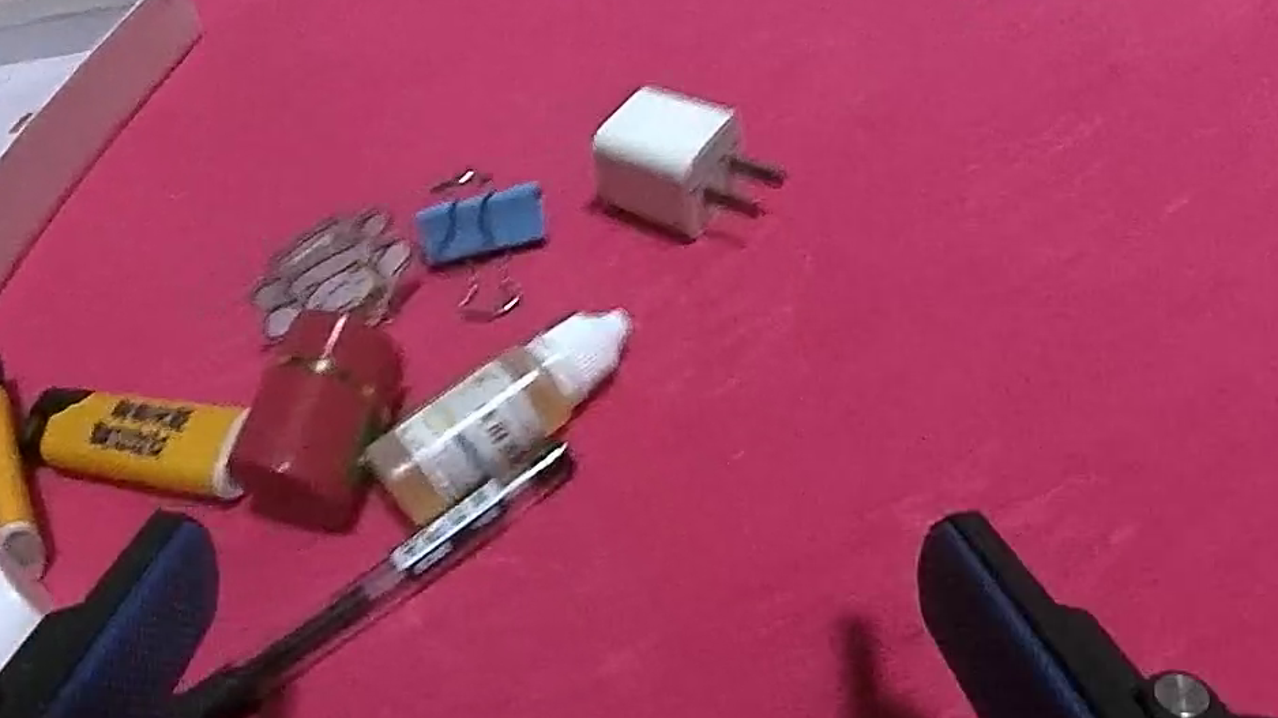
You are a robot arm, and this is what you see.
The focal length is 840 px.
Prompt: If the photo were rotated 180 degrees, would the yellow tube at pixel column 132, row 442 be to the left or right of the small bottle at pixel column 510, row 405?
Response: Right

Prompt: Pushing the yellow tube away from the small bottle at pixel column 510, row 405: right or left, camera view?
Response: Left

